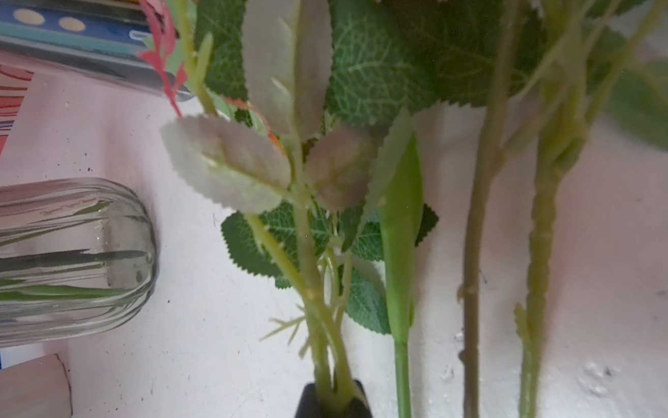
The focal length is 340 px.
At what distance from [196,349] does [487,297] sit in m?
0.19

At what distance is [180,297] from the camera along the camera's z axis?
23.4 centimetres

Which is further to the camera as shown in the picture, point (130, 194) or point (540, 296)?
point (130, 194)

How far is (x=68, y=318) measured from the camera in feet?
0.73

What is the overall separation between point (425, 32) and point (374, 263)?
0.08 meters

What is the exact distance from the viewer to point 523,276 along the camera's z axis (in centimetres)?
11.1

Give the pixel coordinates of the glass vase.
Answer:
[8, 260]

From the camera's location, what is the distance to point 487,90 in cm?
8.6

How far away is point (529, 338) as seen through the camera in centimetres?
10.9

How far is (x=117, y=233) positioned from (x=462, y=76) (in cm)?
23.3

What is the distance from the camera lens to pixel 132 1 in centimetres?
15.7

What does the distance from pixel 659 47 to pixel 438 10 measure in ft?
0.19

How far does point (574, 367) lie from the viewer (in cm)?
10.4

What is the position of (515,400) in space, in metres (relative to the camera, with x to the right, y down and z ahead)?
(0.061, 0.060, 0.114)

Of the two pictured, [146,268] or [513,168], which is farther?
[146,268]

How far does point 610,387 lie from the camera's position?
100mm

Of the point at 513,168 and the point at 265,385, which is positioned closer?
the point at 513,168

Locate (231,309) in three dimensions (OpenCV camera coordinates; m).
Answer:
(-0.060, 0.055, 0.202)
